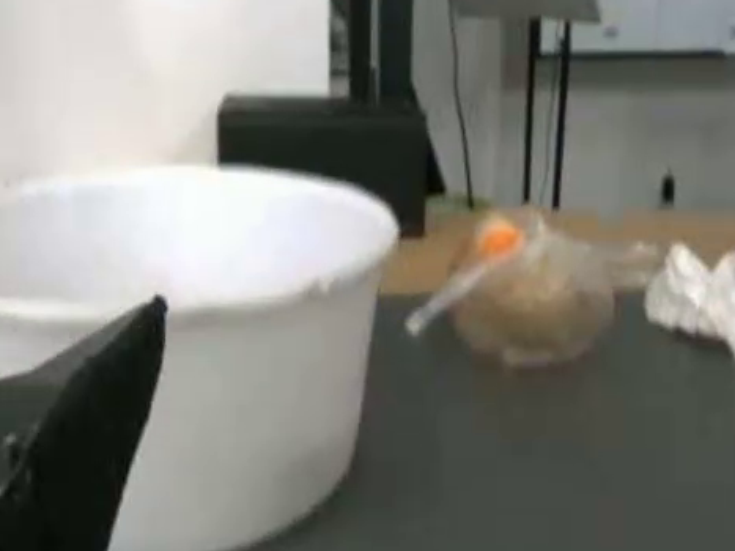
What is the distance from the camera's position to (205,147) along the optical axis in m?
0.862

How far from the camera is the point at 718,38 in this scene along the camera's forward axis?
3.067 m

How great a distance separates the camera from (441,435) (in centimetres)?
40.9

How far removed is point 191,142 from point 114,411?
780 mm

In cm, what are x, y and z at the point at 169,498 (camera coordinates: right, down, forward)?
(-7.6, 6.4, 29.1)

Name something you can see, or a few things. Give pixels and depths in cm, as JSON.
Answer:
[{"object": "bowl", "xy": [247, 408], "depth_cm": 29.0}, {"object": "knotted bag", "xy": [532, 306], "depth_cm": 46.3}, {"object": "tissue", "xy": [709, 295], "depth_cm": 51.5}]

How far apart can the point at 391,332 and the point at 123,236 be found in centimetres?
18.6

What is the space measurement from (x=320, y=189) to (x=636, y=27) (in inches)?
113.76

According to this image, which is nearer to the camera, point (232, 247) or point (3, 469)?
point (3, 469)

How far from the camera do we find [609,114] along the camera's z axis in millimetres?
3282

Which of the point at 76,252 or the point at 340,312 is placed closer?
the point at 340,312

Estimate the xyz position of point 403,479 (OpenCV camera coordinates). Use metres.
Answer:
(0.018, 0.076, 0.372)

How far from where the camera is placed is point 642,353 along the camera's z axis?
506mm

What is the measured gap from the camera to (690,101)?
3.303 m

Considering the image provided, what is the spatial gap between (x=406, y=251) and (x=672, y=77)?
2.912m

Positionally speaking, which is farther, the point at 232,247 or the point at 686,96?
the point at 686,96

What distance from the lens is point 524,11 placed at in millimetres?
2062

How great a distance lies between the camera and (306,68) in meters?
0.852
